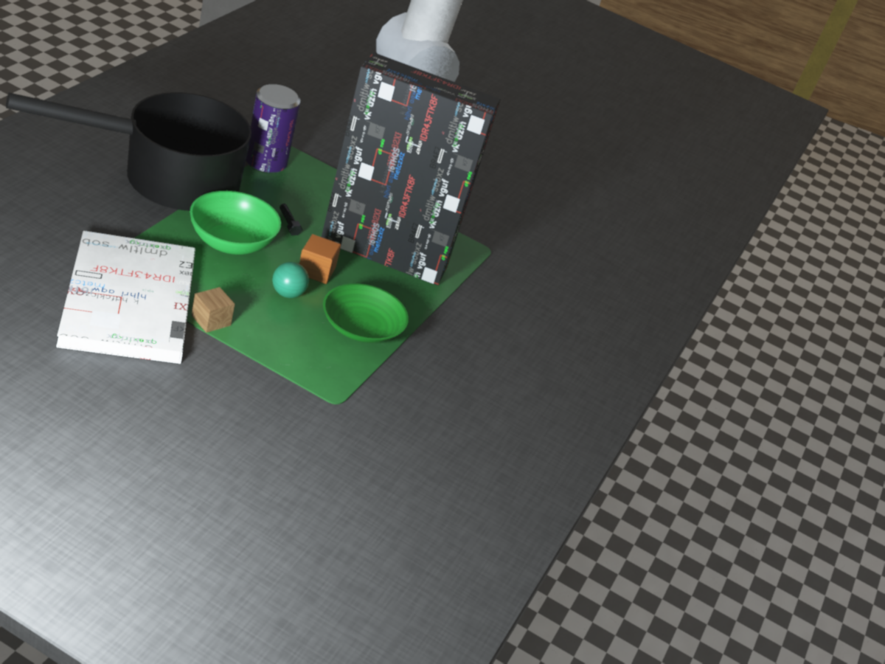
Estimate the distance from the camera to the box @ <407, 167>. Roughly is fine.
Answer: 1.7 m from the camera.
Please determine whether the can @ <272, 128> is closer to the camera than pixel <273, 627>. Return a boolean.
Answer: false
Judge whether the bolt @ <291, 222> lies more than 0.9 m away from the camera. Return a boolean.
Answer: true
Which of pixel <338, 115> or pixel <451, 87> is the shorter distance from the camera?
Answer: Pixel <451, 87> is nearer the lens.
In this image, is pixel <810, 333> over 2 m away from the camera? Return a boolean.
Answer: true
